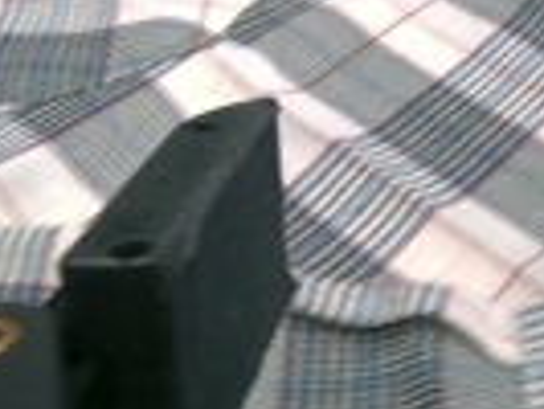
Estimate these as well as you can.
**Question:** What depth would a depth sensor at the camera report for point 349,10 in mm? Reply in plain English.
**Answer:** 301 mm from the camera.

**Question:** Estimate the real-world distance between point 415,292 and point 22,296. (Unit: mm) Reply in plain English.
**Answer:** That's roughly 90 mm.

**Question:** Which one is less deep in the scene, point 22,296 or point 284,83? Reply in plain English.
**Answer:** The nearer one is point 22,296.

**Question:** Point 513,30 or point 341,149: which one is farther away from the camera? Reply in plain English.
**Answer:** That would be point 513,30.

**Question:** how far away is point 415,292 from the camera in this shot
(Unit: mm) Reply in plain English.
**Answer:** Around 225 mm.

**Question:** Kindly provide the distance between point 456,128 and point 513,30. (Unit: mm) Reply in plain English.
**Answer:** approx 57 mm

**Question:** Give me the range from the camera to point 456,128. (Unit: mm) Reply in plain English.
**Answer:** The camera is 266 mm from point 456,128.

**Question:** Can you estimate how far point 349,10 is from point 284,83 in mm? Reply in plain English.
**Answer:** Estimated: 44 mm.

